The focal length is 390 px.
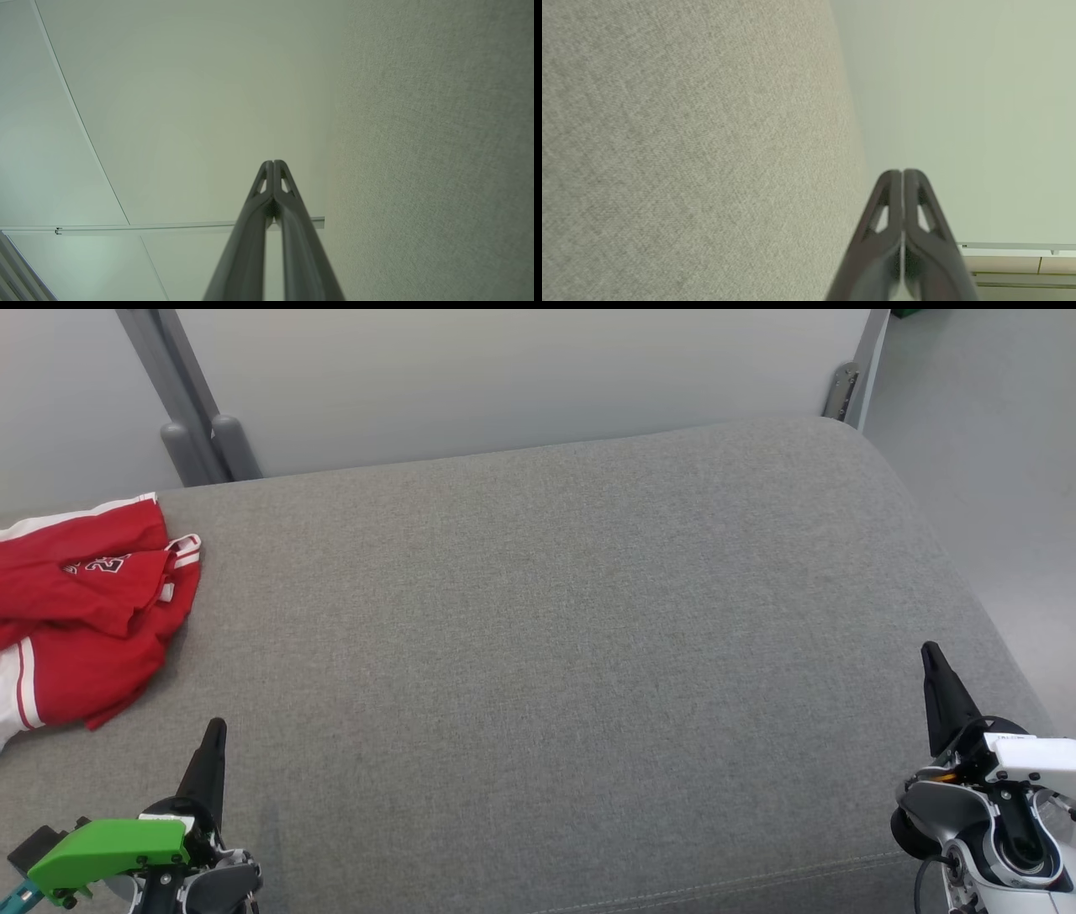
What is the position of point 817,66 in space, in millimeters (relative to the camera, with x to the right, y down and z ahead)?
(7, -63, 302)

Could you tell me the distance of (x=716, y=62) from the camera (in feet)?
0.631

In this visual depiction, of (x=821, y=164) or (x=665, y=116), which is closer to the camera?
(x=665, y=116)

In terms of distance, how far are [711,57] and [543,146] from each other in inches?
3.15

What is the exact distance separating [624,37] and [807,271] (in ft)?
0.617

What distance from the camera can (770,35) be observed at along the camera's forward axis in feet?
0.773

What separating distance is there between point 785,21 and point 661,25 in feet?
0.346

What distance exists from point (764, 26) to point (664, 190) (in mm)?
111

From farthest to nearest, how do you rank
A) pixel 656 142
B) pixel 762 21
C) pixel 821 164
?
1. pixel 821 164
2. pixel 762 21
3. pixel 656 142

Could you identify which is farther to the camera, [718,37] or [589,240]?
[718,37]

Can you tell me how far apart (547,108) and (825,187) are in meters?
0.206

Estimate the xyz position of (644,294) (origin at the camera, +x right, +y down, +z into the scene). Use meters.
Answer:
(-0.062, 0.056, 0.163)

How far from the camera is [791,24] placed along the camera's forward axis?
262 millimetres

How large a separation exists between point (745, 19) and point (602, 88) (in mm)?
92

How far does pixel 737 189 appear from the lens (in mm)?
207

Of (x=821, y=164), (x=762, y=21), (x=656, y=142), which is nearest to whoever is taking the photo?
(x=656, y=142)

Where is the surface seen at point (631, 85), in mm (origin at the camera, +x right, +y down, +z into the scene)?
(-62, -23, 154)

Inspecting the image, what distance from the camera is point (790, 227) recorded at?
256 mm

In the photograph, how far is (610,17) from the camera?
0.146 metres

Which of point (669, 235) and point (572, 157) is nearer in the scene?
point (572, 157)

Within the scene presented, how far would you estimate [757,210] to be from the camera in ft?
0.731

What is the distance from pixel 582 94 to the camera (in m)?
0.139

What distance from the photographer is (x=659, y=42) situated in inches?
6.42
